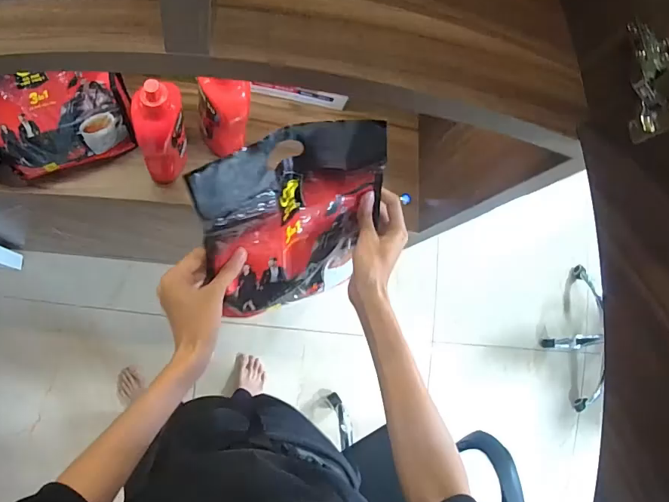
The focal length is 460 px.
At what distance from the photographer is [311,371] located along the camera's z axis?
1477 millimetres

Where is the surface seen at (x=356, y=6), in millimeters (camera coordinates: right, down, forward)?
(26, -203, 347)

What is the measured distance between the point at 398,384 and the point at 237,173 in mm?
269

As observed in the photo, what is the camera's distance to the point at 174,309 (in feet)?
1.469

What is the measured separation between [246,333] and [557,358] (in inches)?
50.02

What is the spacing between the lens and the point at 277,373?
4.802 ft

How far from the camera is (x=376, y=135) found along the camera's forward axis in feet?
1.587

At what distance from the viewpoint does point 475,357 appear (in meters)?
1.675

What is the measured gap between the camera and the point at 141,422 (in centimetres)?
39.3

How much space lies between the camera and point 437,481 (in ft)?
1.338

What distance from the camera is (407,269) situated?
1.590 m

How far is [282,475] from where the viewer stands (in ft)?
1.386

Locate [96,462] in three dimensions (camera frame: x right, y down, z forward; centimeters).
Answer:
(-21.3, 19.3, 35.0)

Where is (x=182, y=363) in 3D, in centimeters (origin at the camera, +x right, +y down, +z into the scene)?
(-14.9, 11.0, 42.9)
